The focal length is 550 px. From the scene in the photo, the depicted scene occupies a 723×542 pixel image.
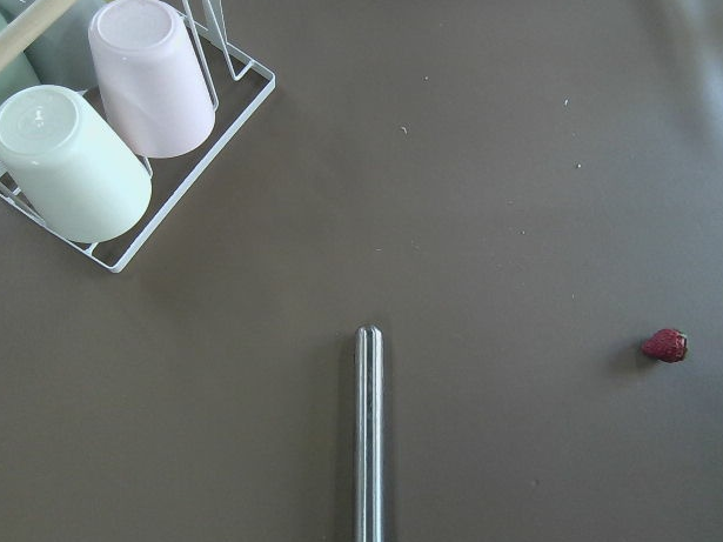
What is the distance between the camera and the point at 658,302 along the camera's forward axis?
51.4 centimetres

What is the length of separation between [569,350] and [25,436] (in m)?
0.450

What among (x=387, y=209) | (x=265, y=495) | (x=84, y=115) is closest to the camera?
(x=84, y=115)

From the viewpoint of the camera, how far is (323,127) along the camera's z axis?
515 mm

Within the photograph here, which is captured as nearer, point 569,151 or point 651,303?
point 651,303

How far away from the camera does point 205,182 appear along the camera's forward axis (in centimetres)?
48.4

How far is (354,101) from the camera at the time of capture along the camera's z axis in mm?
527

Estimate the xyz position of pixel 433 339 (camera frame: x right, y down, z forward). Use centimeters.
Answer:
(6.2, 5.9, 47.4)

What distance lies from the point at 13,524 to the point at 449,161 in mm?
462

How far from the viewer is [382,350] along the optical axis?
46.4cm

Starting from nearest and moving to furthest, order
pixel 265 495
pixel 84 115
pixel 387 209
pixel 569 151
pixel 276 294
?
1. pixel 84 115
2. pixel 265 495
3. pixel 276 294
4. pixel 387 209
5. pixel 569 151

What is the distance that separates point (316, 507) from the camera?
42.5cm

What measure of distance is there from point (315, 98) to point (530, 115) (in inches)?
8.49

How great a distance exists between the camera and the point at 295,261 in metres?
0.476

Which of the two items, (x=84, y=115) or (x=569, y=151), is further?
(x=569, y=151)

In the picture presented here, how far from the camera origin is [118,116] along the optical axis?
362mm

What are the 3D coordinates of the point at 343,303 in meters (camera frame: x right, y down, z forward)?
(-0.015, 0.028, 0.472)

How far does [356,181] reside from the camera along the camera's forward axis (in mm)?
504

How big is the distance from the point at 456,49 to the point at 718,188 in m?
0.304

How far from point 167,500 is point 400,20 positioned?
0.490 metres

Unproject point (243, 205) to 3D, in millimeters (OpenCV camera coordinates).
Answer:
(-104, -58, 484)

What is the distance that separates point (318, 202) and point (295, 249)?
0.161 ft

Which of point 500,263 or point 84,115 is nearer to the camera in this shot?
point 84,115
